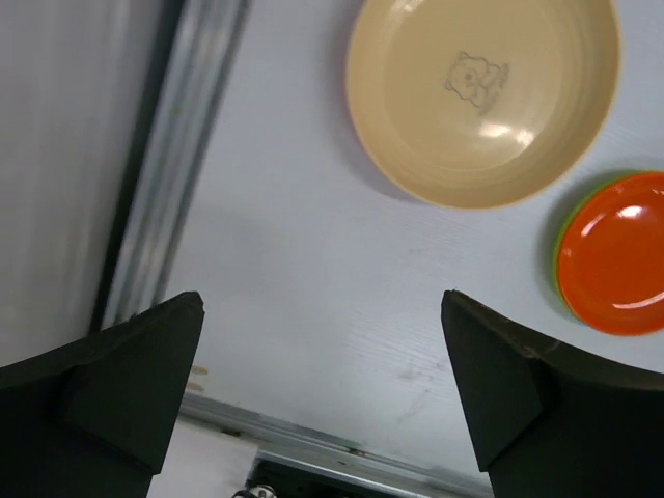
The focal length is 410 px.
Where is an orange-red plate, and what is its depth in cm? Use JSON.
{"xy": [612, 246], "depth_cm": 37.1}
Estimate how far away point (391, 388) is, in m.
0.409
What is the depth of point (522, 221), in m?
0.371
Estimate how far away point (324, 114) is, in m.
0.343
